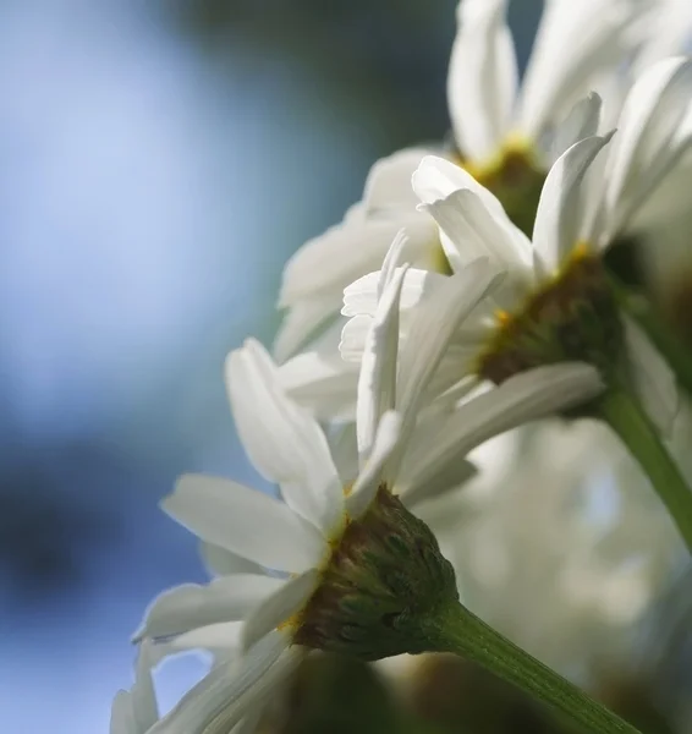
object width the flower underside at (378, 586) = 1.2 cm
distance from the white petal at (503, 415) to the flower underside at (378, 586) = 1.6 cm
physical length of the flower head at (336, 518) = 4.2 cm
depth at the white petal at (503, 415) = 13.7 cm
